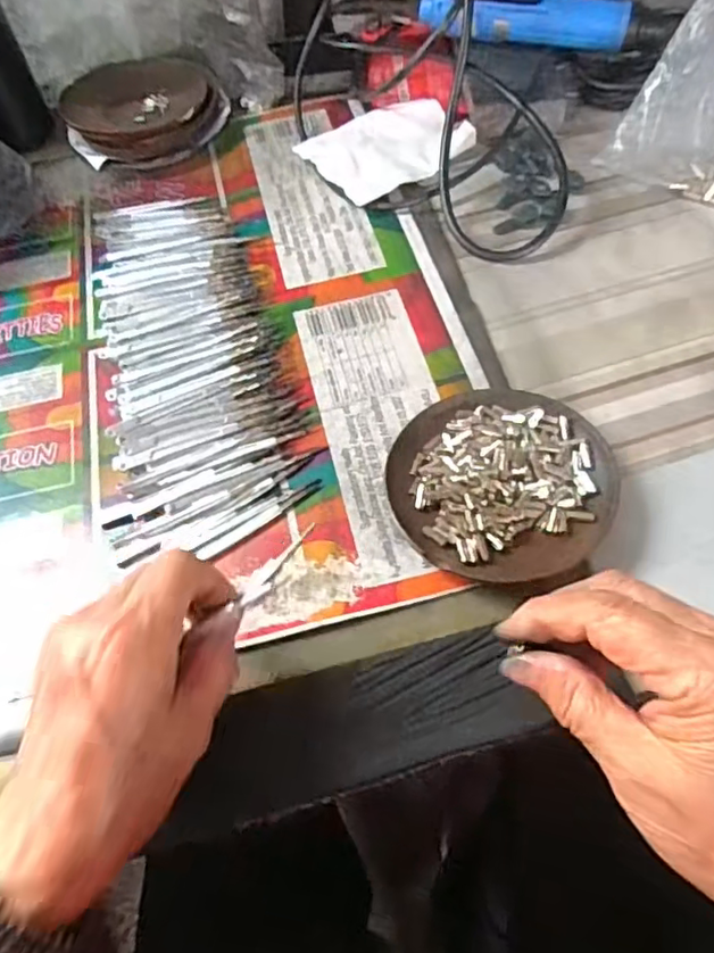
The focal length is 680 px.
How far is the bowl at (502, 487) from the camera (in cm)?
36.0
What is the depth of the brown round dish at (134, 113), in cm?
57.3
